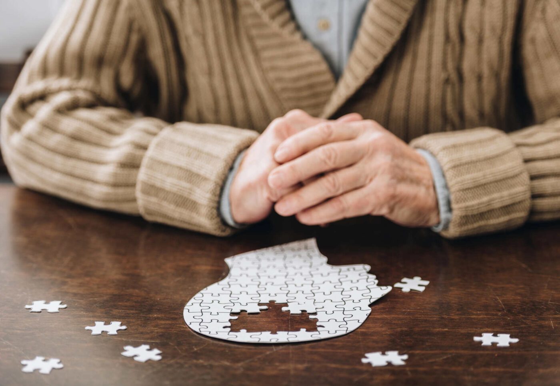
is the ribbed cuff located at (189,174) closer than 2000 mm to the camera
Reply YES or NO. YES.
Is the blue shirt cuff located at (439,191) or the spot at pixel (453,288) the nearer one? spot at pixel (453,288)
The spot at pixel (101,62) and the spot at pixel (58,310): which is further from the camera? spot at pixel (101,62)
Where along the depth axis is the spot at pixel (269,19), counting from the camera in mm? 945
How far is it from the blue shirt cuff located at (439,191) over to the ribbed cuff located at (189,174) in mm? 239
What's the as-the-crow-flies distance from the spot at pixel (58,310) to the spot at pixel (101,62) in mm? 399
